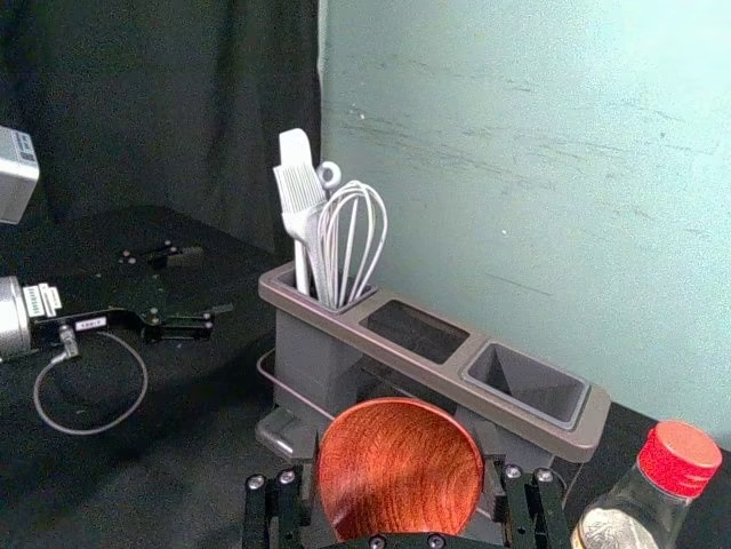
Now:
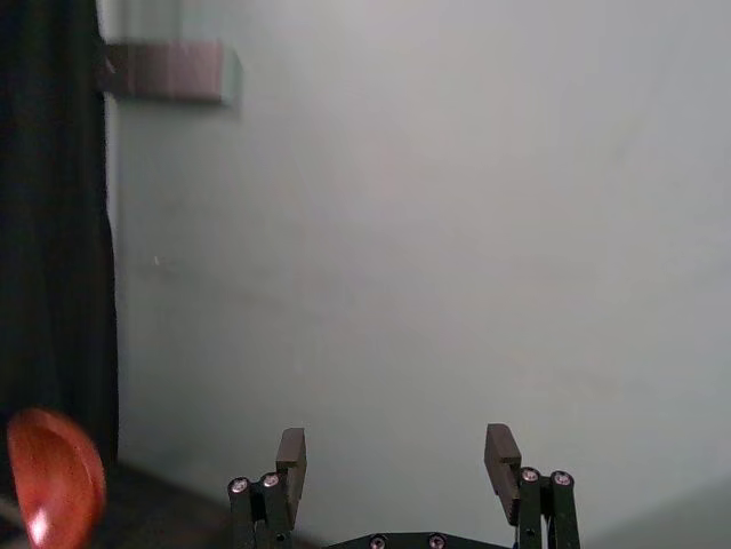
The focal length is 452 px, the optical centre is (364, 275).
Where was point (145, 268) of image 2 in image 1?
[350, 123]
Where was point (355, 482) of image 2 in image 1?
[544, 341]
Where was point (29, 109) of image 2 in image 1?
out of view
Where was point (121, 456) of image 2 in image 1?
hidden
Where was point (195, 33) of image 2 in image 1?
out of view
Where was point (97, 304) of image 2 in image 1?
hidden
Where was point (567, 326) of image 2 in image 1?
out of view
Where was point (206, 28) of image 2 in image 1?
out of view
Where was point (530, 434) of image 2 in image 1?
out of view
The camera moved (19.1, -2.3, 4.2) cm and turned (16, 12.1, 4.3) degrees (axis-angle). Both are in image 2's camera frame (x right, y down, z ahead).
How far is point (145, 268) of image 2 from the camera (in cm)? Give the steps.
Match in image 1: (350, 123)
Lens distortion: small
Corrected for the turn = (350, 123) rotated by (-16, -12.1, -4.3) degrees = (249, 257)
Shift in x = 249 - 145 = 104 px
Pixels from centre = 249 - 364 = -115 px
Depth = (focal length * move right - pixels from centre * move ahead) / shift = (452 * 19.1 - (-115) * 4.2) / 104 = (8633.2 - (-483)) / 104 = 9116.2 / 104 = 87.7 cm
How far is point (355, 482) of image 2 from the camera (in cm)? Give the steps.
Match in image 1: (544, 341)
Lens distortion: small
Corrected for the turn = (544, 341) rotated by (-16, -12.1, -4.3) degrees = (459, 460)
Shift in x = 459 - 355 = 104 px
Pixels from centre = 459 - 364 = 95 px
Depth = (focal length * move right - pixels from centre * move ahead) / shift = (452 * 19.1 - 95 * 4.2) / 104 = (8633.2 - 399) / 104 = 8234.2 / 104 = 79.2 cm
